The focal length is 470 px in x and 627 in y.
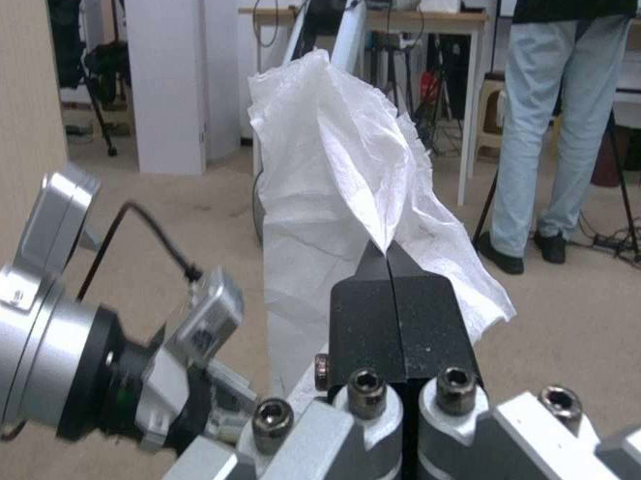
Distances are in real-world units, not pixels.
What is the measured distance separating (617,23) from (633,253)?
68.9cm

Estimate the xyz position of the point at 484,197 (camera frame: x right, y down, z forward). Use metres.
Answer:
(0.817, -0.157, 2.307)

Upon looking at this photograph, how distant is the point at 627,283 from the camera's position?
1597 millimetres

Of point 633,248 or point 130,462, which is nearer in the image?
point 130,462

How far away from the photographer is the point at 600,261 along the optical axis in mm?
1739

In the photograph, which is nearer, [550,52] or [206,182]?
[550,52]

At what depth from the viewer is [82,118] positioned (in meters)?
3.199

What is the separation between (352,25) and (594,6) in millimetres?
817

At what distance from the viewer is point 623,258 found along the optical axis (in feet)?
5.791

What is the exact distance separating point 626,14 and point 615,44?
0.279 ft

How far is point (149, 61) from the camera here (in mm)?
2448

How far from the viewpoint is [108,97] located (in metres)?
2.971

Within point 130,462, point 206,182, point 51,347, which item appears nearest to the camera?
point 51,347

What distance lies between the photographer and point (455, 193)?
2385 millimetres

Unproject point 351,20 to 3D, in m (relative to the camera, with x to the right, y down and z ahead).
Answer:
(0.116, -0.615, 1.772)

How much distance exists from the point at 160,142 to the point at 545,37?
189.5cm

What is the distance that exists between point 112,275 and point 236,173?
109.1 centimetres

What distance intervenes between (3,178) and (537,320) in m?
1.705

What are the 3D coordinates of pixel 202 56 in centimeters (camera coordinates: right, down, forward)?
(-61.4, -71.6, 249.6)

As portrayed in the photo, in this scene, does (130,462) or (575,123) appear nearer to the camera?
(130,462)

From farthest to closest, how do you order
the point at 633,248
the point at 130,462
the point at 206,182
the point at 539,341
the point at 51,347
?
the point at 206,182 > the point at 633,248 > the point at 539,341 > the point at 130,462 > the point at 51,347

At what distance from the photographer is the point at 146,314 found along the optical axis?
143.3cm

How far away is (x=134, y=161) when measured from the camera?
280.8cm
